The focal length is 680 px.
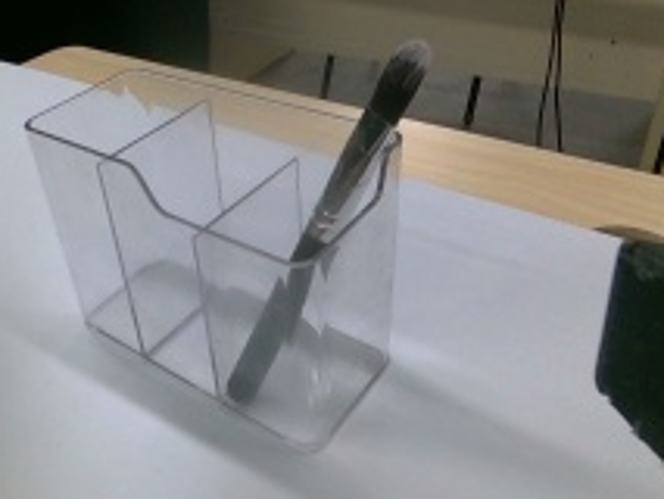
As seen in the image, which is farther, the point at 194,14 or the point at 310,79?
the point at 310,79

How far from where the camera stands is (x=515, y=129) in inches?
70.02

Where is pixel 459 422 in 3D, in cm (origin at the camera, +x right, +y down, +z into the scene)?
(4.4, 6.2, 25.6)

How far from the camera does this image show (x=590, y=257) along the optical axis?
32.8 centimetres

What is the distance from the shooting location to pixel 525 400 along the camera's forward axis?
0.866 feet

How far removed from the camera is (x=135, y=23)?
1.186m

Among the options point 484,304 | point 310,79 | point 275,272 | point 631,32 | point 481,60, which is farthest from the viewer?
point 310,79

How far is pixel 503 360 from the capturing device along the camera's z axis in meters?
0.279

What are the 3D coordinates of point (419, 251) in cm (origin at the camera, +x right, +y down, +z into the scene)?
(4.0, 0.0, 33.4)

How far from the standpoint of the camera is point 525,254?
0.332m

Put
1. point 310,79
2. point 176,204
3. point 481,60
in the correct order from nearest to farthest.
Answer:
point 176,204
point 481,60
point 310,79

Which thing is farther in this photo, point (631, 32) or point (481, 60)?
point (481, 60)

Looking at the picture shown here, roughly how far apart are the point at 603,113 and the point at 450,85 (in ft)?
1.446

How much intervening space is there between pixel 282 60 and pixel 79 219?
79.97 inches

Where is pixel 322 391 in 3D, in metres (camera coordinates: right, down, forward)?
(-0.004, 0.047, 0.228)

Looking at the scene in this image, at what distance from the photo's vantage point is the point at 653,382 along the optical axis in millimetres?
91

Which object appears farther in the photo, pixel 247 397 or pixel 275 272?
pixel 247 397

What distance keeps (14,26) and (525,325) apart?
0.959 meters

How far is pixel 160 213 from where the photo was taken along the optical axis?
212 millimetres

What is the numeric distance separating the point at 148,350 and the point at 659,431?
8.41 inches

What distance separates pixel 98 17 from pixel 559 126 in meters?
1.100

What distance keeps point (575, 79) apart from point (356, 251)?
53.03 inches

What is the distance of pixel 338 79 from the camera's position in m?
2.065
